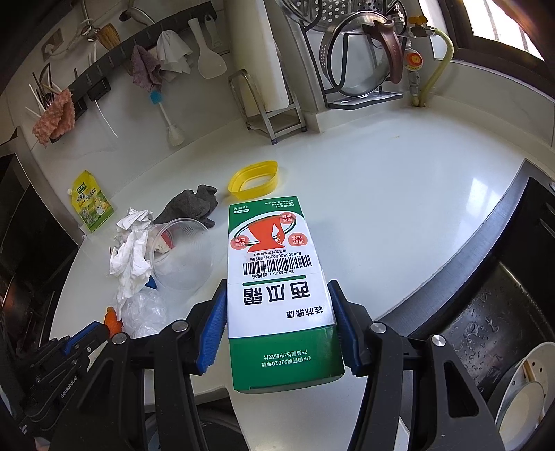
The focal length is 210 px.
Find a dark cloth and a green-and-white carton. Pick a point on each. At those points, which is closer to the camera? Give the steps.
Dark cloth: pixel (187, 204), depth ~ 23.0 cm
Green-and-white carton: pixel (284, 343), depth ~ 8.7 cm
Depths: 8.7 < 23.0
Answer: green-and-white carton
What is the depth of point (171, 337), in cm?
6.7
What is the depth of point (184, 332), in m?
0.071
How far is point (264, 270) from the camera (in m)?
0.114
